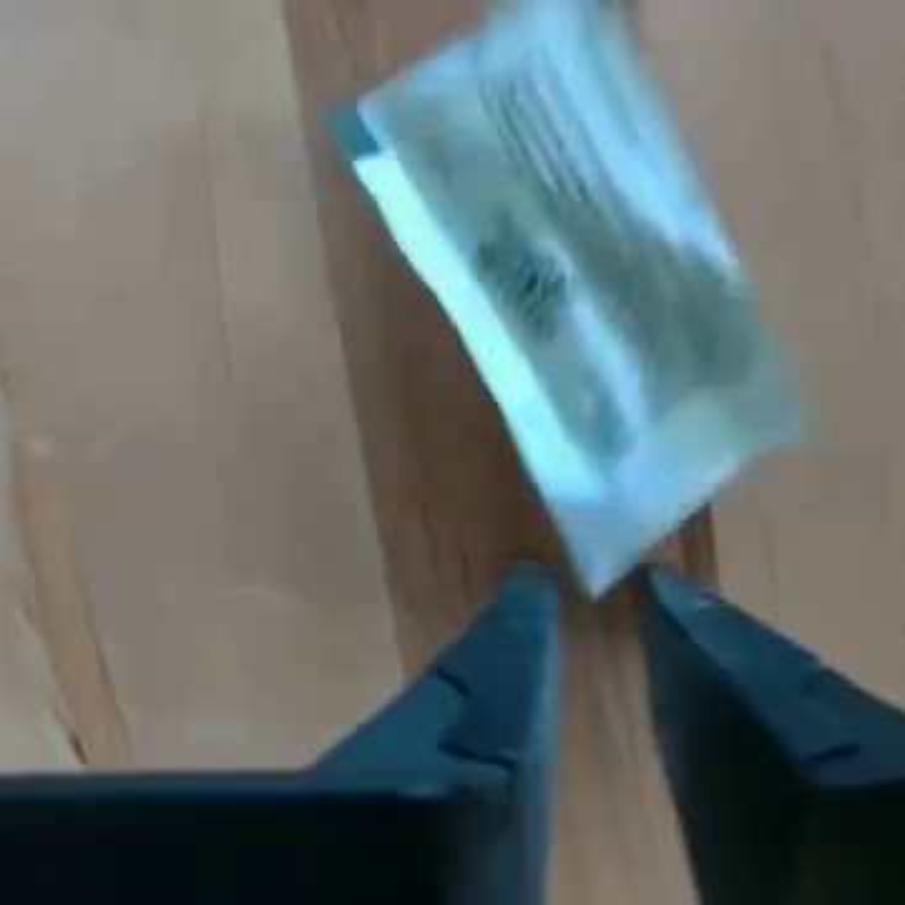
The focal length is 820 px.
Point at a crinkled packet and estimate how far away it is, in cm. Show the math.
Location: (514, 152)
Edge pixels: (469, 346), (711, 212)
Span in pixels = sqrt((711 - 469)^2 + (346 - 212)^2) = 277 px
Actual span ≈ 3.2 cm
Distance from the camera = focal length * actual span / span in pixels = 820 * 3.2 / 277 = 9.5 cm
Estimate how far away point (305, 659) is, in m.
0.112
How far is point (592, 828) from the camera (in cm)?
11.4
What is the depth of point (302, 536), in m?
0.107
